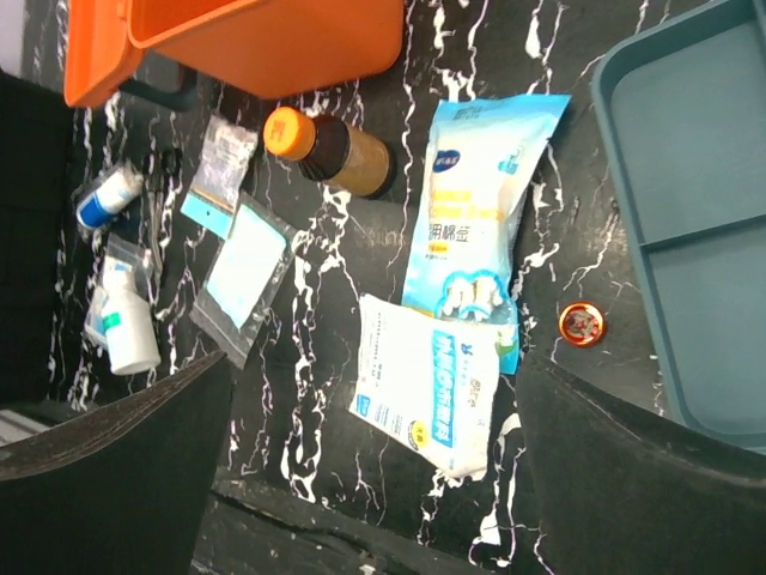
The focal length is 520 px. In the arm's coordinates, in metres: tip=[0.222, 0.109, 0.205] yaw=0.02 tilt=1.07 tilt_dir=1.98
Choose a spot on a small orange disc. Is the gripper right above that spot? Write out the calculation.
Small orange disc: pixel (581, 320)
Where the gripper would land: (557, 344)
Error right in the picture ≈ 0.014 m
Error up in the picture ≈ 0.014 m
Picture right, in the arm's axes = (cos(yaw), sin(yaw)) = (cos(0.02), sin(0.02)) = (1.000, 0.020)
Picture up, in the arm's axes = (-sin(yaw), cos(yaw)) = (-0.020, 1.000)
Move = error right × picture right + error up × picture up = 0.014 × (1.000, 0.020) + 0.014 × (-0.020, 1.000) = (0.014, 0.014) m
New position = tip + move = (0.222, 0.109) + (0.014, 0.014) = (0.236, 0.123) m
Length of the move = √(0.014² + 0.014²) = 0.01980 m
Lined up (within 0.02 m)? 0.01980 < 0.02, so yes
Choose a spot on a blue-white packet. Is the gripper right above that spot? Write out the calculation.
Blue-white packet: pixel (488, 132)
Where the gripper would land: (557, 344)
Error right in the picture ≈ -0.032 m
Error up in the picture ≈ 0.131 m
Picture right, in the arm's axes = (cos(yaw), sin(yaw)) = (cos(0.02), sin(0.02)) = (1.000, 0.020)
Picture up, in the arm's axes = (-sin(yaw), cos(yaw)) = (-0.020, 1.000)
Move = error right × picture right + error up × picture up = -0.032 × (1.000, 0.020) + 0.131 × (-0.020, 1.000) = (-0.035, 0.130) m
New position = tip + move = (0.222, 0.109) + (-0.035, 0.130) = (0.187, 0.239) m
Length of the move = √((-0.035)² + 0.130²) = 0.135 m
Lined up (within 0.02 m)? 0.135 ≥ 0.02, so no
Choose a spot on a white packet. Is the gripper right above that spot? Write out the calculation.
White packet: pixel (425, 356)
Where the gripper would land: (557, 344)
Error right in the picture ≈ -0.073 m
Error up in the picture ≈ -0.007 m
Picture right, in the arm's axes = (cos(yaw), sin(yaw)) = (cos(0.02), sin(0.02)) = (1.000, 0.020)
Picture up, in the arm's axes = (-sin(yaw), cos(yaw)) = (-0.020, 1.000)
Move = error right × picture right + error up × picture up = -0.073 × (1.000, 0.020) + (-0.007) × (-0.020, 1.000) = (-0.073, -0.008) m
New position = tip + move = (0.222, 0.109) + (-0.073, -0.008) = (0.149, 0.101) m
Length of the move = √((-0.073)² + (-0.008)²) = 0.073 m
Lined up (within 0.02 m)? 0.073 ≥ 0.02, so no
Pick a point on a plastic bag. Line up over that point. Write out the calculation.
Plastic bag: pixel (253, 260)
Where the gripper would land: (557, 344)
Error right in the picture ≈ -0.258 m
Error up in the picture ≈ 0.071 m
Picture right, in the arm's axes = (cos(yaw), sin(yaw)) = (cos(0.02), sin(0.02)) = (1.000, 0.020)
Picture up, in the arm's axes = (-sin(yaw), cos(yaw)) = (-0.020, 1.000)
Move = error right × picture right + error up × picture up = -0.258 × (1.000, 0.020) + 0.071 × (-0.020, 1.000) = (-0.259, 0.066) m
New position = tip + move = (0.222, 0.109) + (-0.259, 0.066) = (-0.037, 0.175) m
Length of the move = √((-0.259)² + 0.066²) = 0.267 m
Already lined up (within 0.02 m)? 0.267 ≥ 0.02, so no
